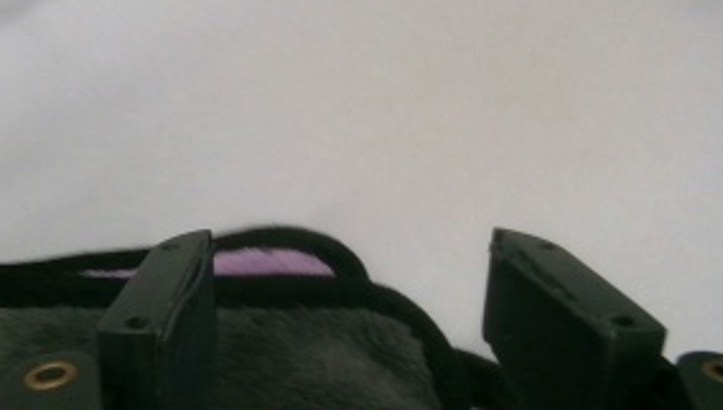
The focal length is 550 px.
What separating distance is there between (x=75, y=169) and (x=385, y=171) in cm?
9.7

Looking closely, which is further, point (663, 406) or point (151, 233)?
point (151, 233)

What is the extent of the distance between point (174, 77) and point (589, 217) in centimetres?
14.6

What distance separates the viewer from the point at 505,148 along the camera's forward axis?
19.9cm

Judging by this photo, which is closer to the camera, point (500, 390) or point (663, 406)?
point (663, 406)

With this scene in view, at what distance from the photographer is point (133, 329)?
64 mm

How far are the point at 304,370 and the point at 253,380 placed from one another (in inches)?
0.58

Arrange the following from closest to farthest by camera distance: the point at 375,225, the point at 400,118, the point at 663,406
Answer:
the point at 663,406
the point at 375,225
the point at 400,118

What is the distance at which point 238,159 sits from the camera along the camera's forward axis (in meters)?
0.173

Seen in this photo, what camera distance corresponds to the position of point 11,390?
5.7 centimetres

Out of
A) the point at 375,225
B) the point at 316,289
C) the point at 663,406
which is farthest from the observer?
the point at 375,225

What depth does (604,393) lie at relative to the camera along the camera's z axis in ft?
0.239

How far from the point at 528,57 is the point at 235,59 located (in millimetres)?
112

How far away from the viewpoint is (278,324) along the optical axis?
139 millimetres

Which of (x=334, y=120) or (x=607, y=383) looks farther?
(x=334, y=120)

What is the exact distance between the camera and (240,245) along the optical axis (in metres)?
0.156

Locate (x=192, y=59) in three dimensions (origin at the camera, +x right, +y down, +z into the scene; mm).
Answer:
(-59, -50, 189)

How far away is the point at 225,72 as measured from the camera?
18.9 centimetres

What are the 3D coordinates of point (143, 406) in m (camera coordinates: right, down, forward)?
(-0.026, 0.024, 0.063)

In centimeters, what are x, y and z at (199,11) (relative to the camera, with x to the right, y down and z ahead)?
(-6.0, -7.1, 20.1)

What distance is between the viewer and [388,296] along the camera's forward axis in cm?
15.4

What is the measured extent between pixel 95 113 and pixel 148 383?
0.132 m
